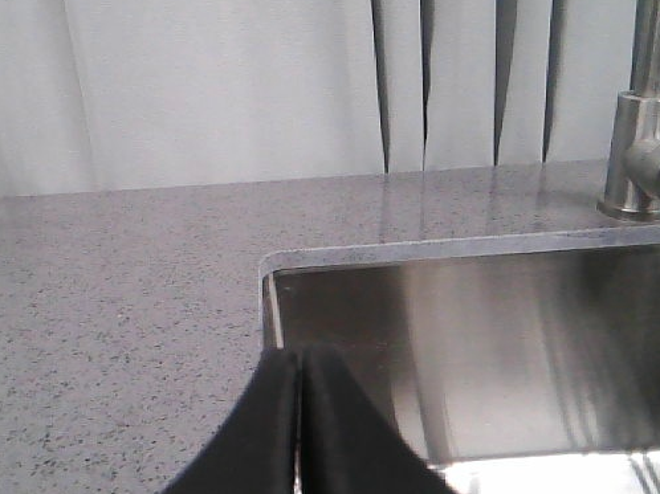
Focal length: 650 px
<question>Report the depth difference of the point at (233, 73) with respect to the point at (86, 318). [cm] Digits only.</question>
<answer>19.5</answer>
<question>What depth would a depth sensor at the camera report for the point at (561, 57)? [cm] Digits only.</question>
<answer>62.2</answer>
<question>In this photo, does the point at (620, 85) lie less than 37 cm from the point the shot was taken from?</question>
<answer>no</answer>
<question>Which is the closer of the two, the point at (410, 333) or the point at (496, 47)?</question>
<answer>point at (410, 333)</answer>
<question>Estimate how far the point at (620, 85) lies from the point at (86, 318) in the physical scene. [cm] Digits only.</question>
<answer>52.3</answer>
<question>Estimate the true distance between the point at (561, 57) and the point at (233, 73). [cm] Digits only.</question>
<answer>30.6</answer>
